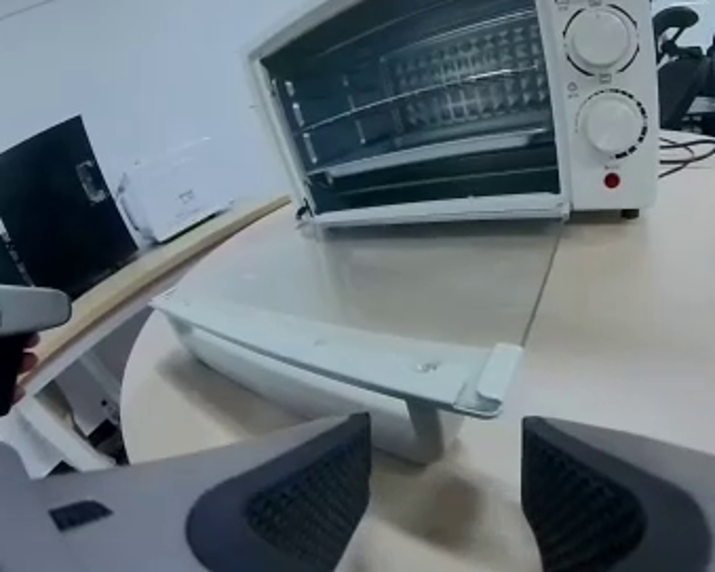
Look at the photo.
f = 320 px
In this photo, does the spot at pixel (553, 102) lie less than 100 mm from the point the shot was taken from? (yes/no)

No.

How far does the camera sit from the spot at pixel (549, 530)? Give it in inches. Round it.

About 3 in.

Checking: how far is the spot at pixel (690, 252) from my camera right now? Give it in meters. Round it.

About 0.16 m.

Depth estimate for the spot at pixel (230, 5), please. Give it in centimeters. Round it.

About 179 cm.

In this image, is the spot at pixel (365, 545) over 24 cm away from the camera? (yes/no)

No.

